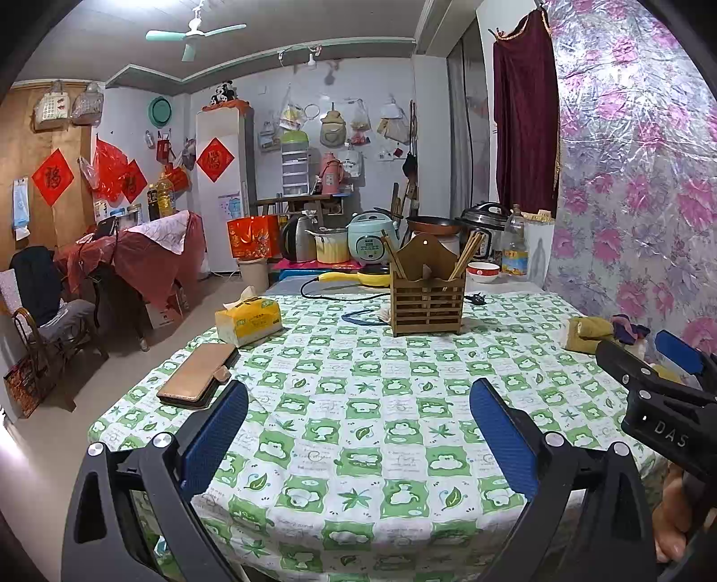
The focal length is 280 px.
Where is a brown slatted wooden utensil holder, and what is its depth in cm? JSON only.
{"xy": [427, 297], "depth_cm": 52.3}
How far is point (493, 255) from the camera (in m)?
1.07
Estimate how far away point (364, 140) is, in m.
2.29
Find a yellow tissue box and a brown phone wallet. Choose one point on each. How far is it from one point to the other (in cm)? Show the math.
Yellow tissue box: pixel (248, 319), depth ≈ 50.2 cm
Brown phone wallet: pixel (199, 375), depth ≈ 36.5 cm
Gap in the image plane ≈ 8.7 cm
Depth gap = 50.2 − 36.5 = 13.7 cm
Distance = √(gap in the image plane² + depth gap²) = √(8.7² + 13.7²) = 16.2 cm
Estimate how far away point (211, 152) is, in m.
2.06
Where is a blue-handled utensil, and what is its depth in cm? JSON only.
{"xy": [360, 317], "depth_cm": 63.9}
